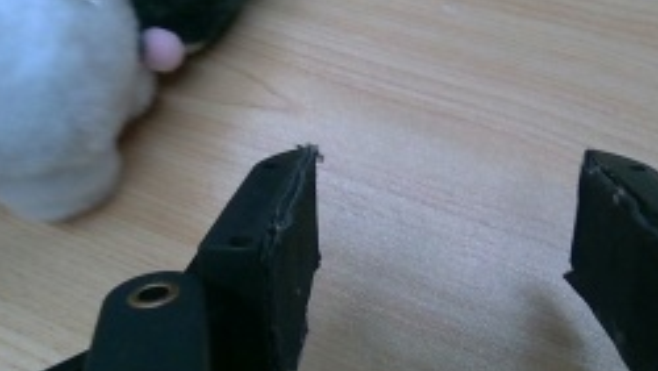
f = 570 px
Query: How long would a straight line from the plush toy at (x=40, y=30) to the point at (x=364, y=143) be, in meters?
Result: 0.068 meters.
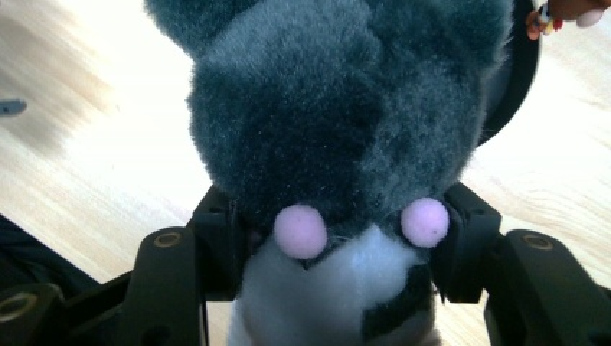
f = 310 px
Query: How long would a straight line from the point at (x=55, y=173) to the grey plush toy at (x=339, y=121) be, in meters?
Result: 0.300 meters.
